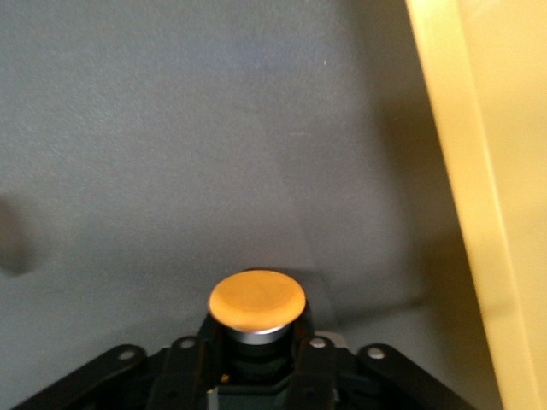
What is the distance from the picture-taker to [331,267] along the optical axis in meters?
0.154

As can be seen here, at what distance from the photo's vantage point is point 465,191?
0.114 meters

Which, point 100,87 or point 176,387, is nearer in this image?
point 176,387

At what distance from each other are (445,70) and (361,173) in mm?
53

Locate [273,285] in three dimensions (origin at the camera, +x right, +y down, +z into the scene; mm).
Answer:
(-1, 34, 142)

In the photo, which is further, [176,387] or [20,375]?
[20,375]

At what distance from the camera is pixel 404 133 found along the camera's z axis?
142 mm

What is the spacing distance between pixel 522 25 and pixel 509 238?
0.293 feet

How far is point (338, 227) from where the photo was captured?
0.150 m

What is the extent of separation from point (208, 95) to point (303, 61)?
0.138 feet

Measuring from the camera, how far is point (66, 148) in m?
0.143

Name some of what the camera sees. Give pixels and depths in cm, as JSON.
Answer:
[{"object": "yellow-capped button", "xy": [256, 300], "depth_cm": 13.4}]

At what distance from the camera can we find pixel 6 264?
15.4 cm

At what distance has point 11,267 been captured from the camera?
0.505ft

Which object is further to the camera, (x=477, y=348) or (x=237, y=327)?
(x=477, y=348)

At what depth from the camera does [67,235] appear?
0.496ft

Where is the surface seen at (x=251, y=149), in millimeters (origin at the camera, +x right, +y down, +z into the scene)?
(-10, -25, 143)

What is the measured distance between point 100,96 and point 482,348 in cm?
21.3
